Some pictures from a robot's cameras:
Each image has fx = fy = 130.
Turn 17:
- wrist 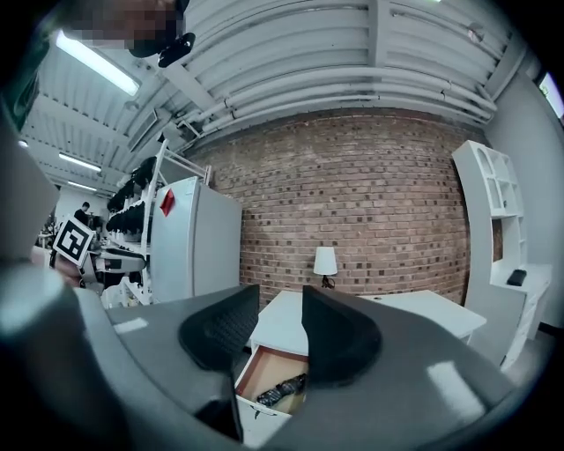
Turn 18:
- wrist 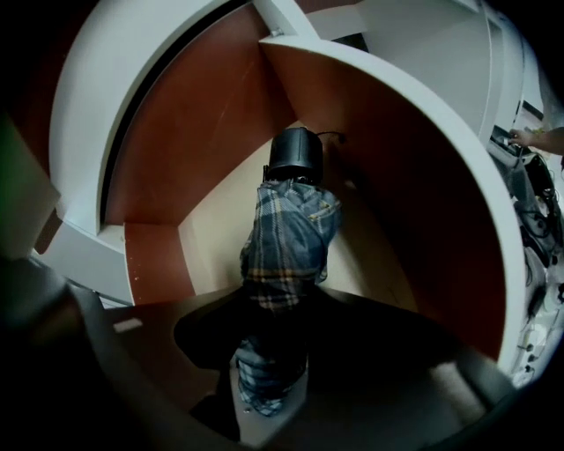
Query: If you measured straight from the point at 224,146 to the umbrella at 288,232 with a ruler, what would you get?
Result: About 12.6 centimeters
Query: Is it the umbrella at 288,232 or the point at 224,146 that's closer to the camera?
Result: The umbrella at 288,232
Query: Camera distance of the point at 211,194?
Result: About 18.5 centimeters
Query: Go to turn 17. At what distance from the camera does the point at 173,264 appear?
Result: About 66.3 centimeters
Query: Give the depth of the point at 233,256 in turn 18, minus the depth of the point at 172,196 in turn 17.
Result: -56.0 centimeters
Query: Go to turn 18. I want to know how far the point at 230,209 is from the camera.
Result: About 16.8 centimeters
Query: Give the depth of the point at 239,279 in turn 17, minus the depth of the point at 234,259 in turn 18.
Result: 102.6 centimeters
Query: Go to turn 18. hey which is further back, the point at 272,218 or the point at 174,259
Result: The point at 174,259
